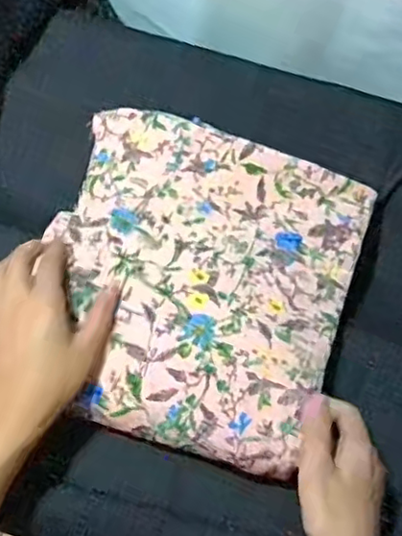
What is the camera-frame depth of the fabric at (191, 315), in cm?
49.1
